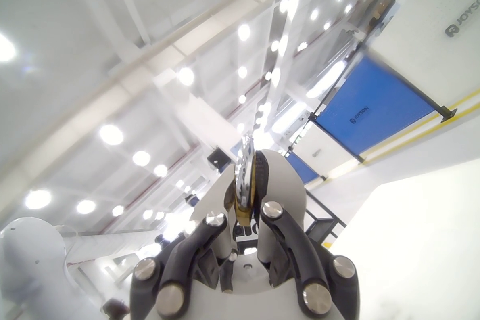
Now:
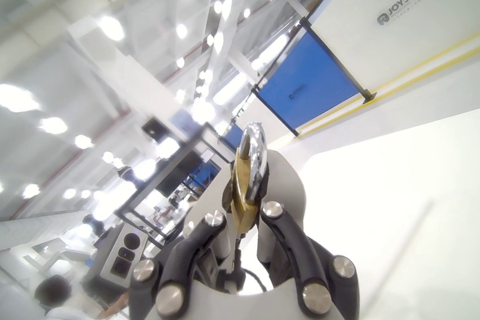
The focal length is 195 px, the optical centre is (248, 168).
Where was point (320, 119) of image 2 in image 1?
[388, 142]
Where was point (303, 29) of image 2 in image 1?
[361, 52]
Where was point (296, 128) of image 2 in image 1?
[360, 153]
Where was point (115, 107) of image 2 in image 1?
[187, 141]
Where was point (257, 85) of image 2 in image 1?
[315, 112]
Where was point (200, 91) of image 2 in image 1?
[259, 123]
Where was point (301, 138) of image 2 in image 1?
[367, 164]
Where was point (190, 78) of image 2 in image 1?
[250, 112]
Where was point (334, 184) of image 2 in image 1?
[407, 223]
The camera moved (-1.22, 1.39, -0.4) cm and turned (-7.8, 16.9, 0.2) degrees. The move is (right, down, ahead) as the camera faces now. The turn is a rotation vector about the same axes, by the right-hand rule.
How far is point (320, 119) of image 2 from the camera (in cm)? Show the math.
Same point in image 1: (388, 142)
Lens distortion: too large to triangulate
Depth by eye ≈ 297.3 cm
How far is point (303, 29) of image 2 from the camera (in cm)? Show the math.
Same point in image 1: (361, 52)
Lens distortion: too large to triangulate
Depth by eye ≈ 210.4 cm
